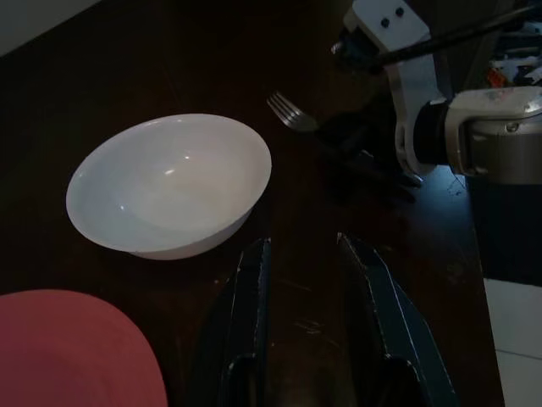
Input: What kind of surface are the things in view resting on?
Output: They are resting on a dark tabletop.
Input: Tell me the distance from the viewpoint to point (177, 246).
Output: 21.6 cm
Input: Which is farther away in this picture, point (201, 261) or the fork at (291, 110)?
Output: The fork at (291, 110)
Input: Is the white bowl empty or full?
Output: The white bowl is empty.
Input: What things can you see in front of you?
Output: A white bowl, a fork, a red plate and a robot arm
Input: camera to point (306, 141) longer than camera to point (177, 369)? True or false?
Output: True
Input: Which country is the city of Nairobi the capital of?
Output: Nairobi is the capital of Kenya.
